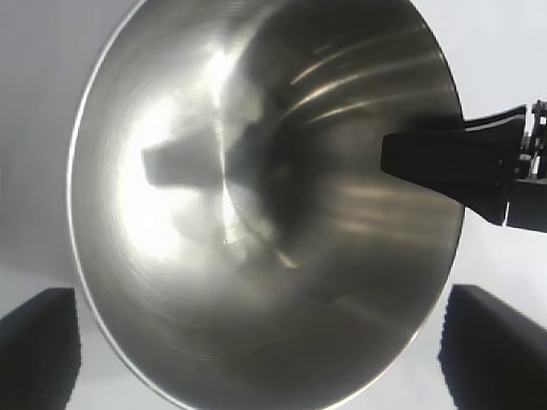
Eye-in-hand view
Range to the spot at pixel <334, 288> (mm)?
299 millimetres

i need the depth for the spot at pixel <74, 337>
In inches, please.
4.4 inches

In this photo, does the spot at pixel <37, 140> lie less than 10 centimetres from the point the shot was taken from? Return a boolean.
false

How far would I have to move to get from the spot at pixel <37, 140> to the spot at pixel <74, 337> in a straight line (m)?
0.194 metres

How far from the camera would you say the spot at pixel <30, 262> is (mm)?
282 millimetres

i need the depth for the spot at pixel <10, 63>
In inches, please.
10.6 inches

